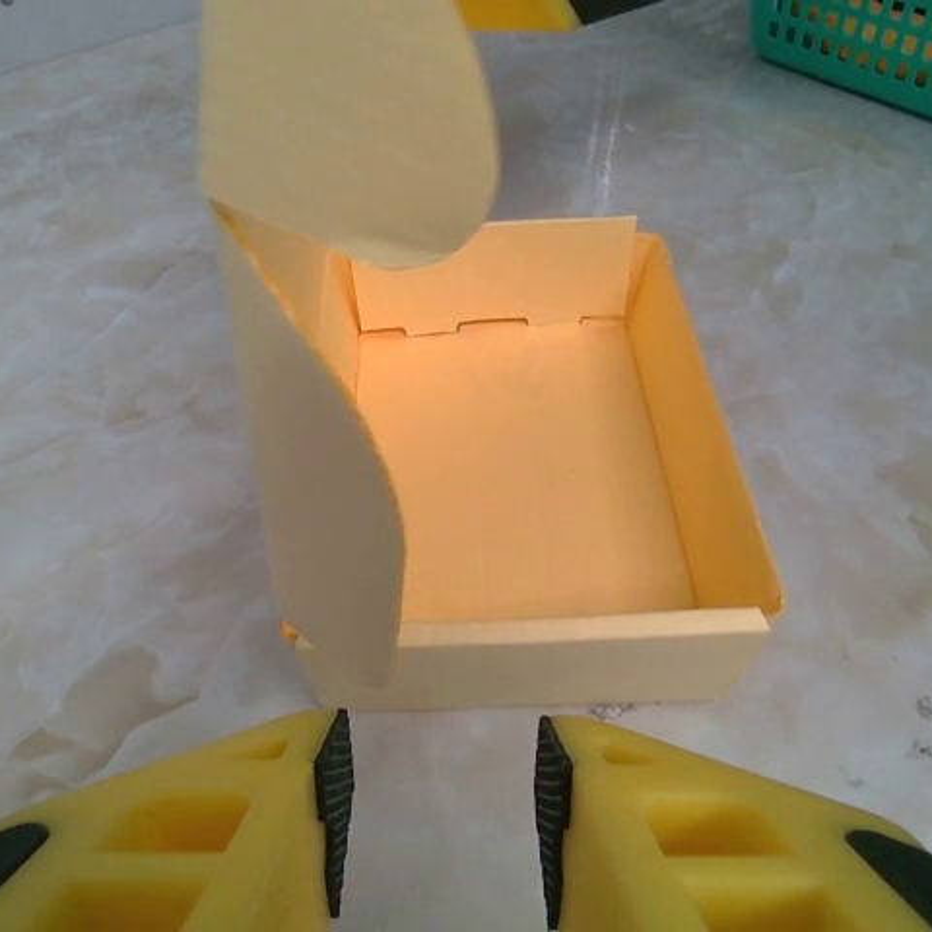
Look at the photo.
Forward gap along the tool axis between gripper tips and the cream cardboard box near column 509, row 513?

5.2 in

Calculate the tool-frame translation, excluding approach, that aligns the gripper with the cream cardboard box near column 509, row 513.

Right 0.8 in and down 1.6 in

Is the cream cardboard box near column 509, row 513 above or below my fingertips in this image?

Above

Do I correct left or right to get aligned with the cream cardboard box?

Right

